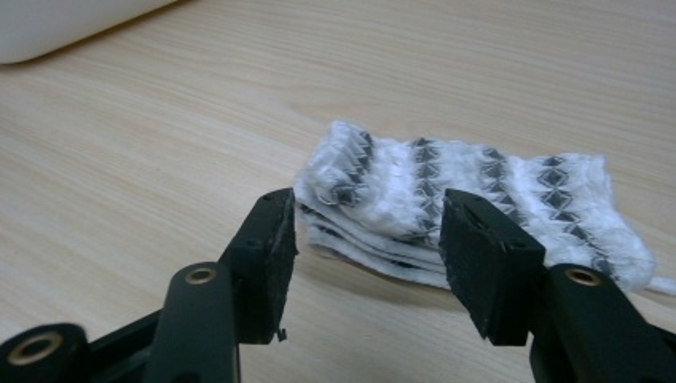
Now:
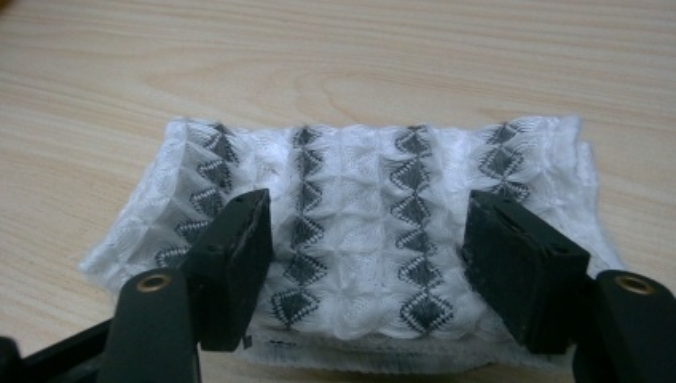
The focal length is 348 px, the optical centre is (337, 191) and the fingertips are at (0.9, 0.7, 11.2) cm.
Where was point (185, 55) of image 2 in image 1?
[320, 92]
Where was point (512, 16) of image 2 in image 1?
[572, 101]
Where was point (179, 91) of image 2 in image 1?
[317, 118]
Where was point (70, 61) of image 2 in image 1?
[231, 84]
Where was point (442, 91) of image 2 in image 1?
[520, 148]
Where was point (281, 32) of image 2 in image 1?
[394, 87]
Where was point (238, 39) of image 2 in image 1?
[360, 86]
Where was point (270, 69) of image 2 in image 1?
[387, 113]
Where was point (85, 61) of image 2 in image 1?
[242, 86]
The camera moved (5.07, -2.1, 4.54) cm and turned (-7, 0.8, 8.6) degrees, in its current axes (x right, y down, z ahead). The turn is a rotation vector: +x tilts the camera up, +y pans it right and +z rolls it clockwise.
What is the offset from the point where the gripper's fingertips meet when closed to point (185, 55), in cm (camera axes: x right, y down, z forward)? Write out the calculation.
In image 1: (320, 92)
Lens distortion: small
With the camera's turn undone = (320, 92) rotated by (7, -0.8, -8.6) degrees = (296, 48)
Parallax in x = 296 - 185 = 111 px
Pixels from centre = 296 - 337 = -41 px
Depth = (focal length · move right - pixels from centre · move ahead) / parallax = (348 · 5.07 - (-41) · 4.54) / 111 = (1764.36 - (-186.14)) / 111 = 1950.5 / 111 = 17.6 cm
Right of the camera = (x - centre x) · depth / focal length = (185 - 337) · 17.6 / 348 = -7.7 cm
Down from the camera = (y - centre y) · depth / focal length = (55 - 191) · 17.6 / 348 = -6.9 cm
From the fingertips = (right, down, depth) - fingertips = (-7.7, -6.9, 17.6) - (0.9, 0.7, 11.2) = (-8.6, -7.6, 6.4) cm
Is that point where the fingertips would close? no
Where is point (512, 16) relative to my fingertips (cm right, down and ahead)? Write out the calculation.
In image 1: (572, 101)
Lens distortion: small
With the camera's turn undone = (572, 101) rotated by (7, -0.8, -8.6) degrees = (556, 19)
Parallax in x = 556 - 512 = 44 px
Pixels from centre = 556 - 337 = 219 px
Depth = (focal length · move right - pixels from centre · move ahead) / parallax = (348 · 5.07 - 219 · 4.54) / 44 = (1764.36 - 994.26) / 44 = 770.1 / 44 = 17.5 cm
Right of the camera ≈ 9.0 cm
Down from the camera ≈ -8.9 cm
From the fingertips = (right, down, depth) - fingertips = (9.0, -8.9, 17.5) - (0.9, 0.7, 11.2) = (8.1, -9.6, 6.3) cm
Is that point where the fingertips would close? no
